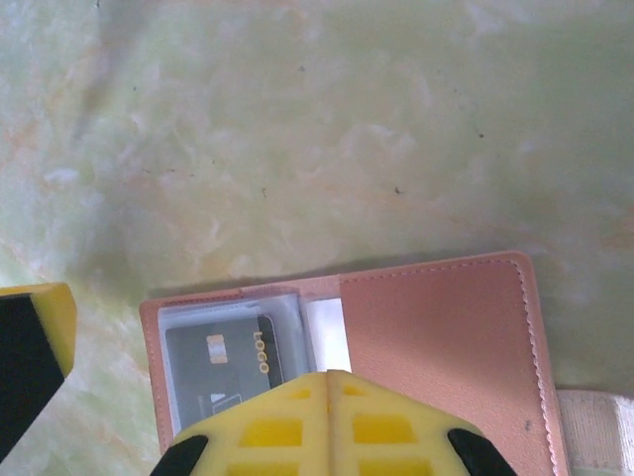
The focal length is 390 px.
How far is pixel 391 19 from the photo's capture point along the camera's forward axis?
0.128 metres

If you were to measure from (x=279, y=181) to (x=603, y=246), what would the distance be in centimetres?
10.6

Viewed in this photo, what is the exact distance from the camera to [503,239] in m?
0.115

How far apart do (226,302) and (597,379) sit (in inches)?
5.08

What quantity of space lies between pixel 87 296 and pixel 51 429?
8.9 cm

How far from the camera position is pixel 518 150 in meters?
0.113

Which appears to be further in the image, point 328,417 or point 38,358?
point 38,358

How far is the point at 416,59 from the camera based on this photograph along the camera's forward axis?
0.125m

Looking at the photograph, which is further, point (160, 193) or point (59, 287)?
point (160, 193)

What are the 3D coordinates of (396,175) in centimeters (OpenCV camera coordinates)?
(2.6, -2.1, 12.9)

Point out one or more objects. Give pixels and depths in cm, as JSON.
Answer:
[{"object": "unfolded card holder", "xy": [436, 356], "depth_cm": 12.2}]

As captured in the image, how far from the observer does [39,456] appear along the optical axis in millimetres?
227

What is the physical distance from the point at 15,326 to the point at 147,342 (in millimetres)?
64

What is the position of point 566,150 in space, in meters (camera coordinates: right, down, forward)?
(0.069, -0.025, 0.108)

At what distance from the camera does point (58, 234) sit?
21.2 cm

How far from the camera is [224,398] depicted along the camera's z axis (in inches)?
6.33

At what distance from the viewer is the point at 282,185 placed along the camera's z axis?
14.8 cm

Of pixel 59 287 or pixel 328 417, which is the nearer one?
pixel 328 417
